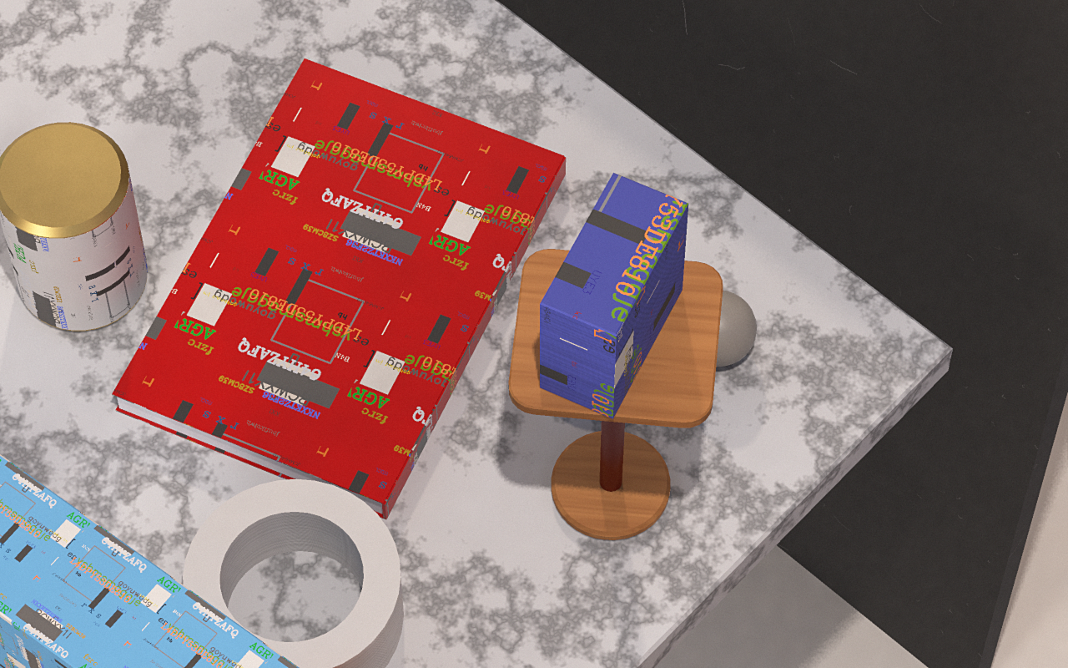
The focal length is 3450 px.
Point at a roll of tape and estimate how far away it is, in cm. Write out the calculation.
Position in the image: (306, 528)
Edge pixels: (221, 506), (400, 633)
Apparent span = √((400 - 221)² + (633 - 506)²) = 219 px
True span ≈ 11.7 cm
Depth = focal length · true span / apparent span = 3450 · 11.7 / 219 = 184.3 cm
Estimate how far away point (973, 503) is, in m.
2.350
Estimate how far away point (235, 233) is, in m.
1.957
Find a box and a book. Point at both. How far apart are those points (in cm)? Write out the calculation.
Box: pixel (612, 295), depth ≈ 166.0 cm
Book: pixel (341, 285), depth ≈ 194.0 cm
Offset in the image plane ≈ 14.6 cm
Depth offset = 194.0 - 166.0 = 28.0 cm
Total distance = √(offset in the image plane² + depth offset²) = √(14.6² + 28.0²) = 31.6 cm
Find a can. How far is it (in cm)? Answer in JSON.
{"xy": [72, 225], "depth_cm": 185.4}
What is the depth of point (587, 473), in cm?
189.5
